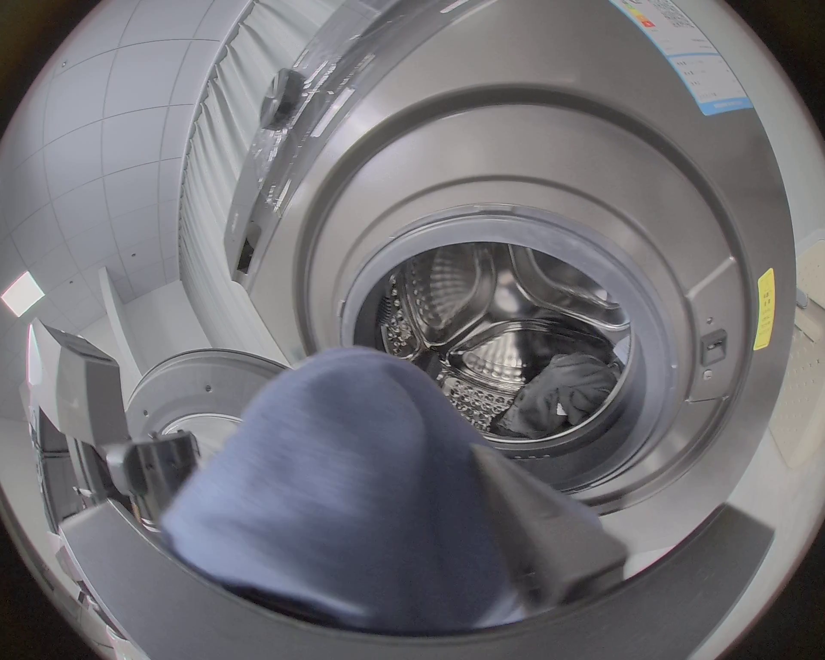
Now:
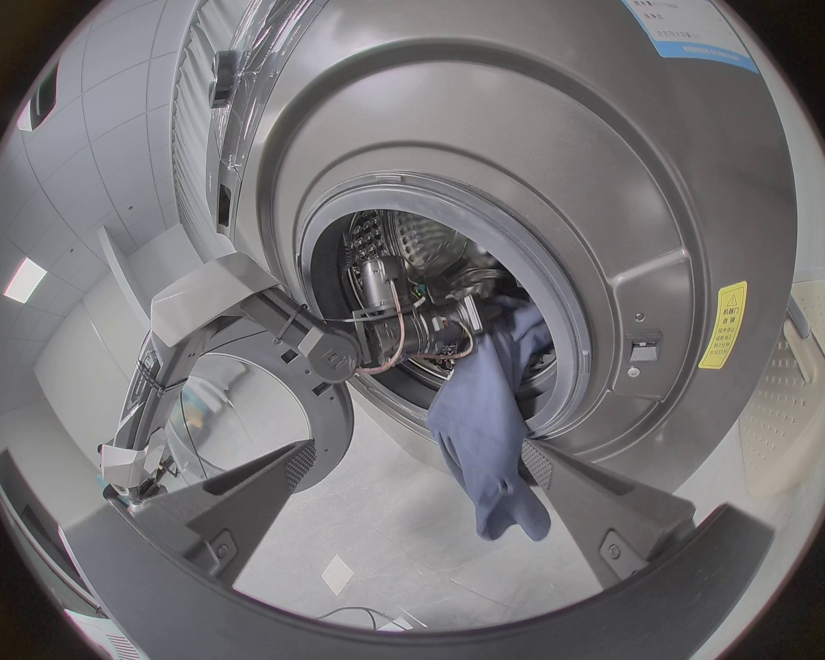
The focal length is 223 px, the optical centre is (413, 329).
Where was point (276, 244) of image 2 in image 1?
[308, 292]
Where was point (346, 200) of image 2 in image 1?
[434, 232]
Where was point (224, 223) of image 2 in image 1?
[244, 269]
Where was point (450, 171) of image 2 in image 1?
[557, 205]
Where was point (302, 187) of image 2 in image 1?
[364, 223]
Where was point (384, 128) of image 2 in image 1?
[488, 161]
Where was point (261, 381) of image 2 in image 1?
hidden
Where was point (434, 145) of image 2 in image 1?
[542, 180]
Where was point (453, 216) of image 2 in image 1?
[563, 247]
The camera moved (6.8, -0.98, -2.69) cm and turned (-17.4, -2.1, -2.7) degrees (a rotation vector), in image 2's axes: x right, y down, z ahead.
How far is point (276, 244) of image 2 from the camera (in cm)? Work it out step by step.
Same point in image 1: (308, 292)
Lens distortion: too large to triangulate
Depth: about 24.7 cm
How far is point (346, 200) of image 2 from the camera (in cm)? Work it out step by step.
Same point in image 1: (434, 232)
Lens distortion: too large to triangulate
Depth: about 14.0 cm
